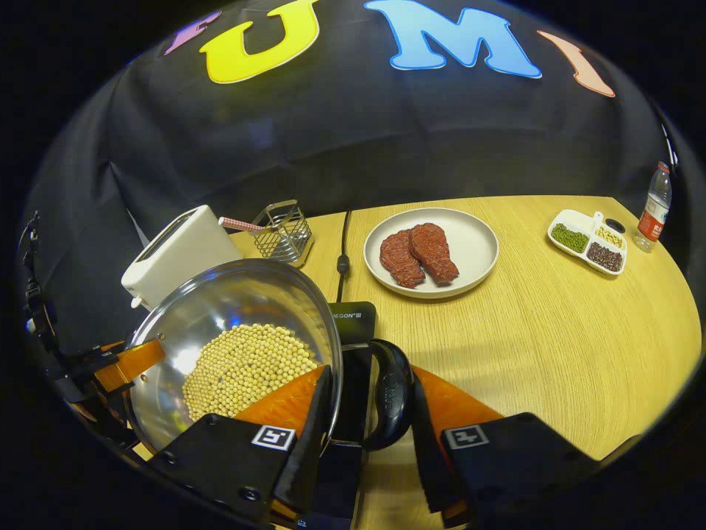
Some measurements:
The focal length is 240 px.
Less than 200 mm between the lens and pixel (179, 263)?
no
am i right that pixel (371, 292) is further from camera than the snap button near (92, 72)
can't see any snap button
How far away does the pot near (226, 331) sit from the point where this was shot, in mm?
229
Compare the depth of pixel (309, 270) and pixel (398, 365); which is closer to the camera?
pixel (398, 365)
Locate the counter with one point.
(543, 346)
